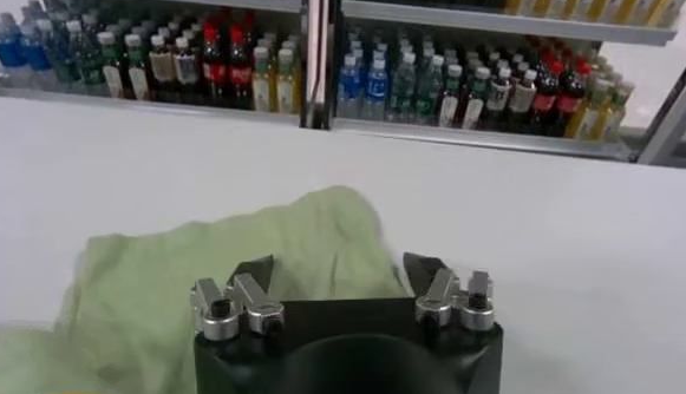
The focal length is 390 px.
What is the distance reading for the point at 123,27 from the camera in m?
1.168

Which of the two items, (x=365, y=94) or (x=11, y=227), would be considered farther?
(x=365, y=94)

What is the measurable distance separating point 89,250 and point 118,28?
118.2 cm

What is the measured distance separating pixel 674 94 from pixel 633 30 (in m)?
0.199

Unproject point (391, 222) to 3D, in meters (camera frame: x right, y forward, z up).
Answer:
(0.032, 0.260, -0.017)

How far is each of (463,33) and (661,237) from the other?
1153mm

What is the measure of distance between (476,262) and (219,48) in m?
1.076

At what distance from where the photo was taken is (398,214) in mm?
267

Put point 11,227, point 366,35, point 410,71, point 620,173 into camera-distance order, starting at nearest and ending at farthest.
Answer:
point 11,227 < point 620,173 < point 410,71 < point 366,35

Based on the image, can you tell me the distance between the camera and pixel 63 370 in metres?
0.169

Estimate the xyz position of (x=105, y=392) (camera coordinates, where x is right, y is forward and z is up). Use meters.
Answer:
(-0.101, 0.165, -0.083)

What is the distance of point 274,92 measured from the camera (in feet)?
3.832

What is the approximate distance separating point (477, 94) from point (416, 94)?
0.575 ft

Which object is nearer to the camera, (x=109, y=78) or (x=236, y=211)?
(x=236, y=211)

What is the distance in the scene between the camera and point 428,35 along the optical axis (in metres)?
1.241

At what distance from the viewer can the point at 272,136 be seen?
0.331 meters

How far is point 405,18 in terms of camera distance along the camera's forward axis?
3.313 feet

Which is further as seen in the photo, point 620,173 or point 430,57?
point 430,57

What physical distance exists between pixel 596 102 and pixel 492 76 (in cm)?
31.3

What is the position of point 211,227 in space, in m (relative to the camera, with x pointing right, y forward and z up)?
(-0.080, 0.242, -0.019)

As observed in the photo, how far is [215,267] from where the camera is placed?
218 millimetres

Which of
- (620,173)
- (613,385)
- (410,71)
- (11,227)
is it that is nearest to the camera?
(613,385)

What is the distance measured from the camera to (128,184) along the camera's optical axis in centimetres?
26.8
